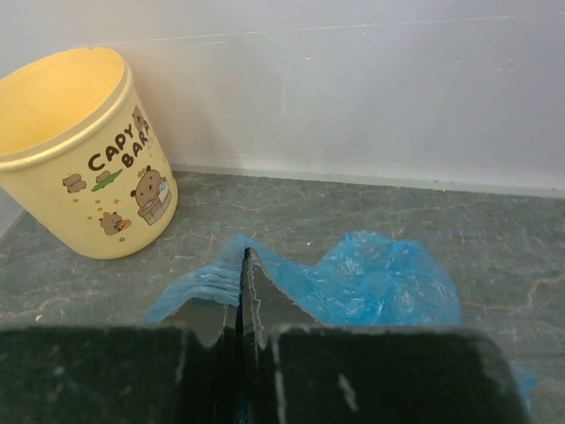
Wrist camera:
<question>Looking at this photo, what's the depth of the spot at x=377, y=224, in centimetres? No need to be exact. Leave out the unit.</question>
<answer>56</answer>
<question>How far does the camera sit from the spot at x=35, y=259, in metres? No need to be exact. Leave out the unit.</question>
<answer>0.61</answer>
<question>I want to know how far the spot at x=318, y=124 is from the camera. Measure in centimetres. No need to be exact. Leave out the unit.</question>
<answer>58</answer>
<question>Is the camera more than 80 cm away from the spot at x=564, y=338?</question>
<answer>No</answer>
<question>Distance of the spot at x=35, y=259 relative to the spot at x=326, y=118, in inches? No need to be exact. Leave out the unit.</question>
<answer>21</answer>
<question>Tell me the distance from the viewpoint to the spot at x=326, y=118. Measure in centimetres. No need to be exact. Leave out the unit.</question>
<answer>57</answer>
